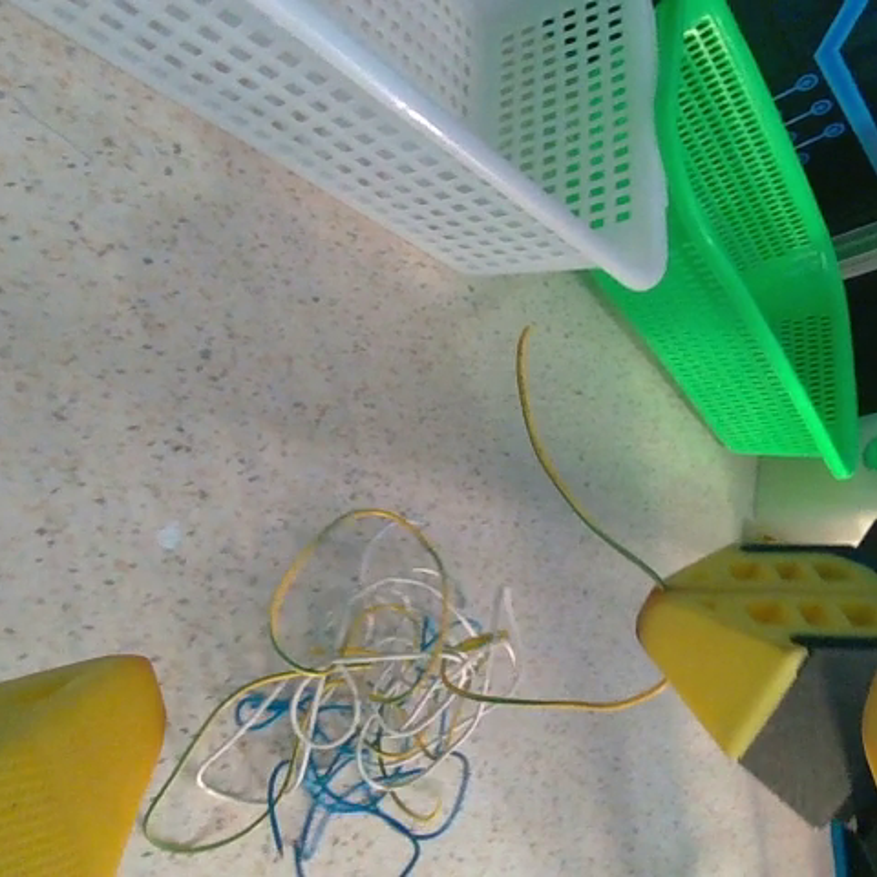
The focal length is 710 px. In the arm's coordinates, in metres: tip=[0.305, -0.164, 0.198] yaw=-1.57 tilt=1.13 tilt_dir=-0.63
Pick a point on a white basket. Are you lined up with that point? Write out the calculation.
White basket: pixel (470, 147)
Going straight down, the gripper lands at: (15, 690)
Offset right in the picture ≈ 0.067 m
Offset up in the picture ≈ 0.178 m
Picture right, in the arm's axes = (cos(yaw), sin(yaw)) = (cos(-1.57), sin(-1.57)) = (0.001, -1.000)
Picture up, in the arm's axes = (-sin(yaw), cos(yaw)) = (1.000, 0.001)
Move = offset right × picture right + offset up × picture up = 0.067 × (0.001, -1.000) + 0.178 × (1.000, 0.001) = (0.178, -0.067) m
Goal = tip + move = (0.305, -0.164) + (0.178, -0.067) = (0.483, -0.231) m
Distance to move = √(0.178² + (-0.067)²) = 0.190 m
Lined up (within 0.02 m)? 0.190 ≥ 0.02, so no
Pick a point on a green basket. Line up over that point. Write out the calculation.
Green basket: pixel (746, 320)
Going straight down, the gripper lands at: (15, 690)
Offset right in the picture ≈ 0.311 m
Offset up in the picture ≈ 0.215 m
Picture right, in the arm's axes = (cos(yaw), sin(yaw)) = (cos(-1.57), sin(-1.57)) = (0.001, -1.000)
Picture up, in the arm's axes = (-sin(yaw), cos(yaw)) = (1.000, 0.001)
Move = offset right × picture right + offset up × picture up = 0.311 × (0.001, -1.000) + 0.215 × (1.000, 0.001) = (0.215, -0.311) m
Goal = tip + move = (0.305, -0.164) + (0.215, -0.311) = (0.520, -0.475) m
Distance to move = √(0.215² + (-0.311)²) = 0.378 m
Lined up to begin with (within 0.02 m)? 0.378 ≥ 0.02, so no
